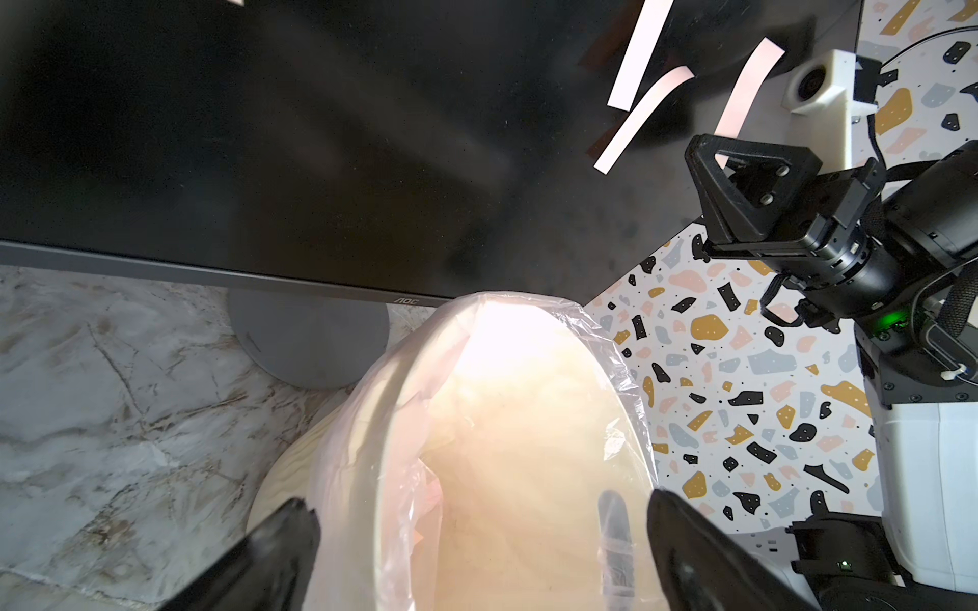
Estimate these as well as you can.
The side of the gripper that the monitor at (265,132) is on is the left.
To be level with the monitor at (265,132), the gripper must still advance 11.3 cm.
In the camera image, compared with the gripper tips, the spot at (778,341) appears higher.
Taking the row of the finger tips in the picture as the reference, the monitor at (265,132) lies above it.
